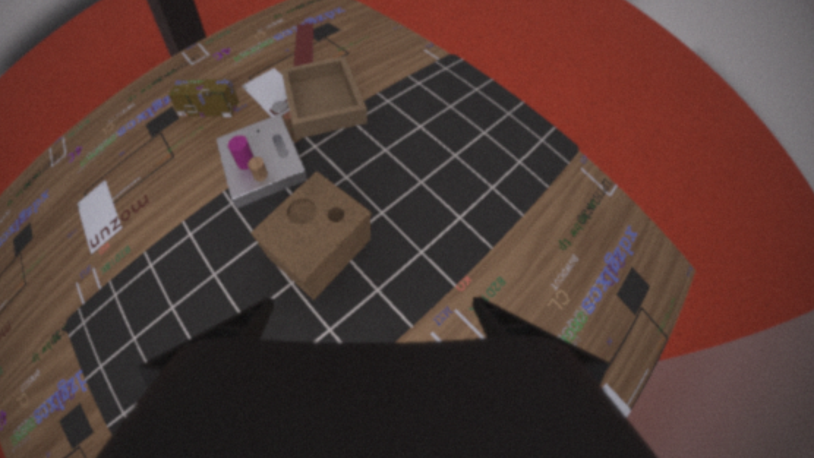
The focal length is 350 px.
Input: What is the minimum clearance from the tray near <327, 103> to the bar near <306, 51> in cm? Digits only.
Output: 0.9
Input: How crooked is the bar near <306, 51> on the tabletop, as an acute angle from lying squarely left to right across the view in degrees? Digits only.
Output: 81
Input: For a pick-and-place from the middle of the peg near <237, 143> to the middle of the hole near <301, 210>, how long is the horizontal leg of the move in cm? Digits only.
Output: 11.0
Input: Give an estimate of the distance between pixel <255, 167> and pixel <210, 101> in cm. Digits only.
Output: 14.1
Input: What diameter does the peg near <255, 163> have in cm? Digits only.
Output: 1.6
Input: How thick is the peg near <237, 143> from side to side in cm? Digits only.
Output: 2.1
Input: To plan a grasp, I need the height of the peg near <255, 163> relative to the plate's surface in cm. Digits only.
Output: 2.1
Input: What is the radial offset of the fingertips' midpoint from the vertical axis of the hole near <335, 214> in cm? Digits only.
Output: 10.0
